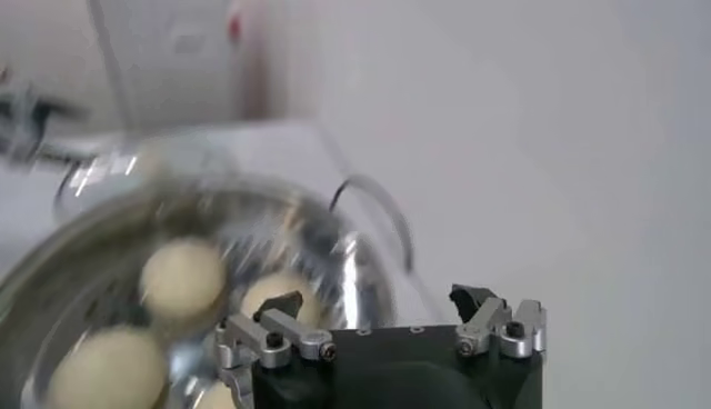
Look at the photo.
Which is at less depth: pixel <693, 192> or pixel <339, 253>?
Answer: That would be pixel <693, 192>.
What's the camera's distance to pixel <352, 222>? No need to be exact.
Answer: 693 millimeters.
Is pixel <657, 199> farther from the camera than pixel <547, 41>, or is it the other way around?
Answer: Pixel <547, 41>.
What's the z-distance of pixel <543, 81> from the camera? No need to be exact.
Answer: 351 millimeters or so.
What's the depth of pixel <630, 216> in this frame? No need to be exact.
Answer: Depth: 302 millimeters.
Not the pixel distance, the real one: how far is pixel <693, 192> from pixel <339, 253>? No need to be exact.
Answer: Best guess: 292 millimeters.
